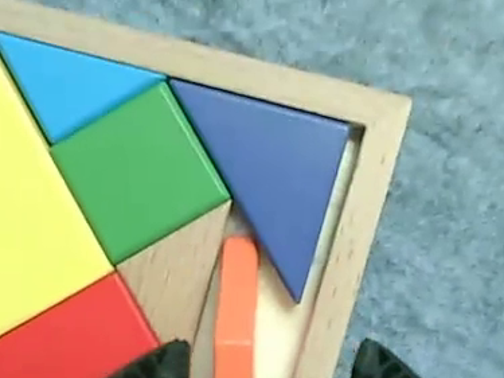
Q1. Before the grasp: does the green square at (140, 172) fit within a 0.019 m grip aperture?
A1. No

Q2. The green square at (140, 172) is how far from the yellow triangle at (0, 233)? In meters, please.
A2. 0.042 m

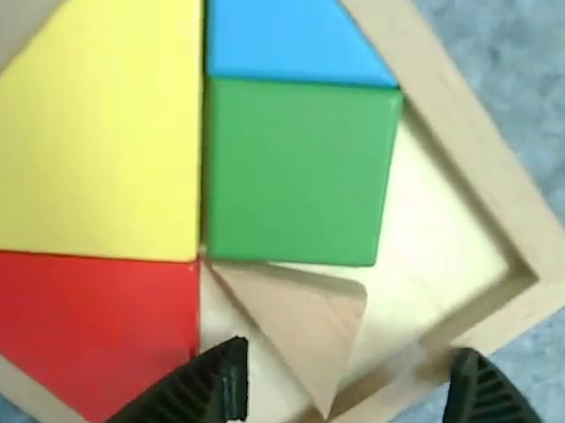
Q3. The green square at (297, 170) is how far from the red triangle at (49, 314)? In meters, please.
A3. 0.065 m

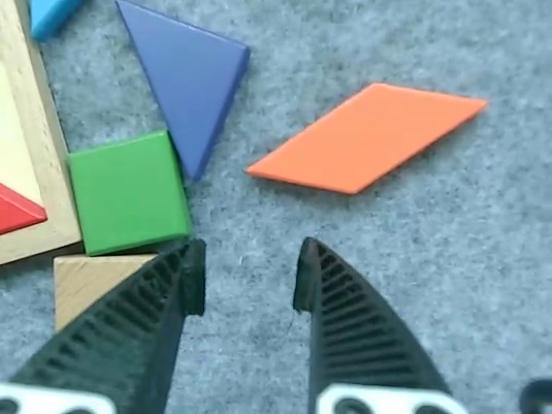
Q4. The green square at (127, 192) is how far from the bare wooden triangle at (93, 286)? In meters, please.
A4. 0.034 m

